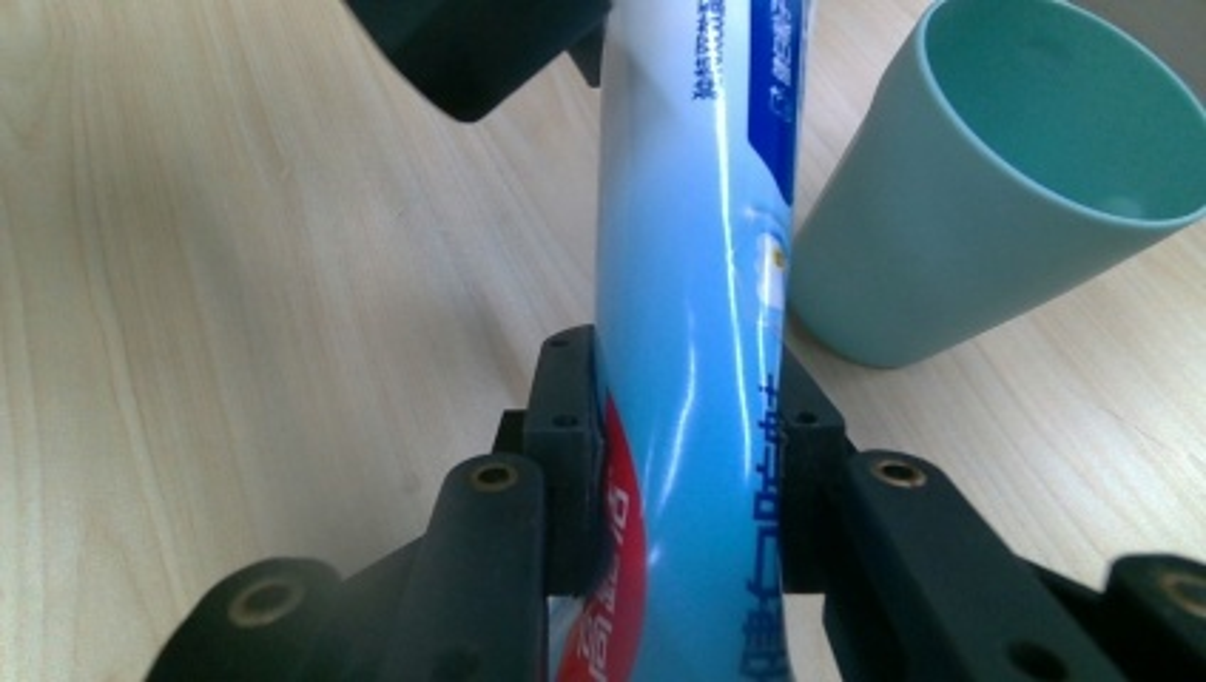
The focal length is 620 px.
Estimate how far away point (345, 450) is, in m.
0.19
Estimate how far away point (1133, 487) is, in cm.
23.0
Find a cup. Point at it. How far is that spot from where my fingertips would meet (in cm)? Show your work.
Where the fingertips would meet: at (650, 376), depth ≈ 11.2 cm
Cup: at (996, 186), depth ≈ 14.7 cm
Ahead = object depth - fingertip depth = 14.7 - 11.2 = 3.5 cm
Right of the fingertips ≈ 8.5 cm
Down from the fingertips ≈ -4.3 cm
Distance = sqrt(ahead^2 + right^2 + down^2) = sqrt(3.5^2 + 8.5^2 + (-4.3)^2) = 10.1 cm
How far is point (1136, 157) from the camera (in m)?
0.18
